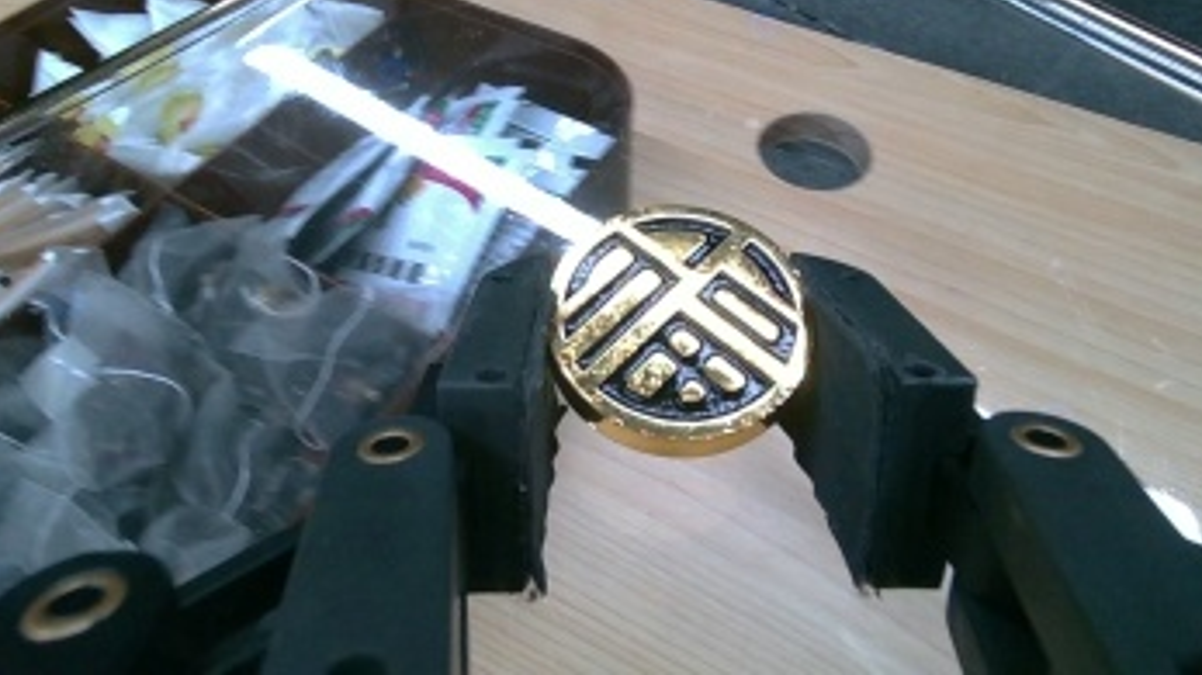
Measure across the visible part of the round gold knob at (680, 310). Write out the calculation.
Physical span ≈ 3.1 cm
Edge pixels: (680, 209), (680, 455)
Span in the image = 455 − 209 = 246 px
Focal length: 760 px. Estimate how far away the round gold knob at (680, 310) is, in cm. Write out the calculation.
Distance = focal length × physical span ÷ span in the image = 760 × 3.1 ÷ 246 = 9.6 cm
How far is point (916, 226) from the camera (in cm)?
30.6
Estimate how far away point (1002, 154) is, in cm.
33.1
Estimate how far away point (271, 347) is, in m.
0.212
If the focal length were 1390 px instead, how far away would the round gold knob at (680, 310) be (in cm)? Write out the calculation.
Distance = focal length × physical span ÷ span in the image = 1390 × 3.1 ÷ 246 = 17.5 cm
